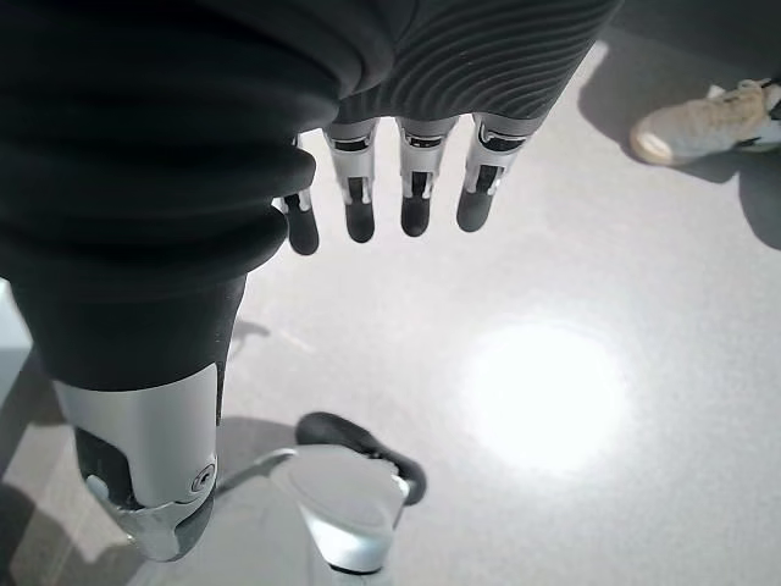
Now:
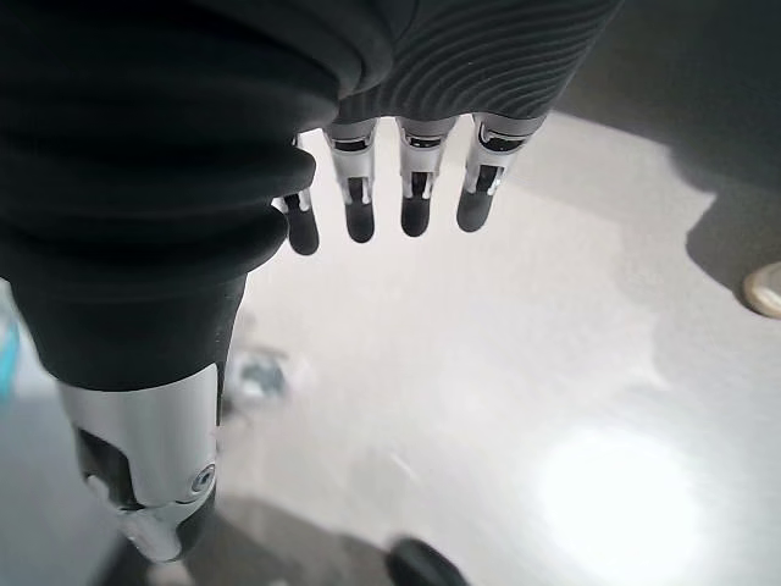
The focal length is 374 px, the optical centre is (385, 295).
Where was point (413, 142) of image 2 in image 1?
on the gripper
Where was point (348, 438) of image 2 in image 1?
[251, 332]
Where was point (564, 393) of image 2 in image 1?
[465, 259]
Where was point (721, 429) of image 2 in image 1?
[606, 273]
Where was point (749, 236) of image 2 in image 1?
[637, 89]
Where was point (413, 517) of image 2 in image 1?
[325, 394]
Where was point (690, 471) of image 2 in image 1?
[578, 314]
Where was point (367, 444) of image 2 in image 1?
[272, 335]
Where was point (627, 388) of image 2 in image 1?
[523, 247]
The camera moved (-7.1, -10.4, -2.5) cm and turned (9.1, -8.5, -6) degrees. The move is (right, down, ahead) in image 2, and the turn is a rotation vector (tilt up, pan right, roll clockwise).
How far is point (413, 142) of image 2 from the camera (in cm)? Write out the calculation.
Match in image 1: it moves with the camera, so can't triangulate
Depth by eye ~ 10.6 cm
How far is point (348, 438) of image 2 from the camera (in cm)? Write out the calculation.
Match in image 1: (251, 332)
Lens distortion: small
Without the rotation = (251, 332) rotated by (-9.1, 8.5, 6) degrees = (302, 379)
Shift in y = 379 - 438 = -59 px
Pixels from centre = 379 - 295 = 84 px
Depth = (focal length * move down - pixels from centre * move ahead) / shift = (374 * (-10.4) - 84 * (-2.5)) / (-59) = (-3889.6 - (-210)) / (-59) = -3679.6 / (-59) = 62.4 cm
